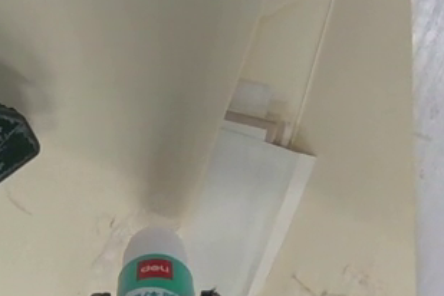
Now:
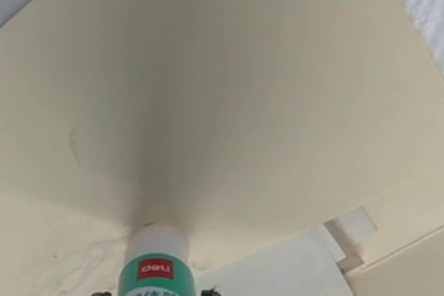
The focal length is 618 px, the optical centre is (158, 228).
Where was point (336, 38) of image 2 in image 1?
[229, 48]
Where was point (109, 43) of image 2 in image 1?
[35, 57]
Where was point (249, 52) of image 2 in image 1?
[155, 62]
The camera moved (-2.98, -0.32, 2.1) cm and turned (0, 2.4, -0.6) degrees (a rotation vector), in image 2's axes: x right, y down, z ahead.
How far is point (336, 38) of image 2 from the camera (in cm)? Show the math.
Match in image 1: (229, 48)
Lens distortion: small
With the camera's turn undone = (229, 48) rotated by (0, -2.4, 0.6) degrees = (205, 49)
Parallax in x = 205 − 336 = -131 px
Pixels from centre = 205 − 158 = 47 px
Depth = (focal length × move right − pixels from centre × move ahead) / parallax = (618 × (-2.98) − 47 × 2.1) / (-131) = (-1841.64 − 98.7) / (-131) = -1940.34 / (-131) = 14.8 cm
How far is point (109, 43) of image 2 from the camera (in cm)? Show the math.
Match in image 1: (35, 57)
Lens distortion: small
With the camera's turn undone = (35, 57) rotated by (0, -2.4, 0.6) degrees = (10, 54)
Parallax in x = 10 − 109 = -99 px
Pixels from centre = 10 − 158 = -148 px
Depth = (focal length × move right − pixels from centre × move ahead) / parallax = (618 × (-2.98) − (-148) × 2.1) / (-99) = (-1841.64 − (-310.8)) / (-99) = -1530.84 / (-99) = 15.5 cm
